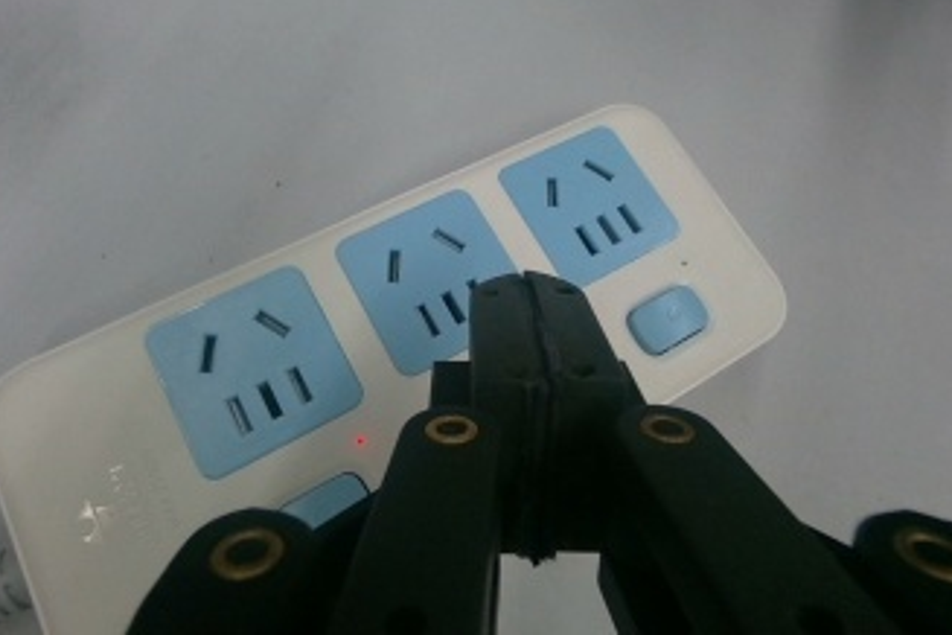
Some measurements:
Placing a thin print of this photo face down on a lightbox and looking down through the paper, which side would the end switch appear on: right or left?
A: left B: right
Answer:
A
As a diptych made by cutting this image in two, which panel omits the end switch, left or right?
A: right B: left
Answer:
B
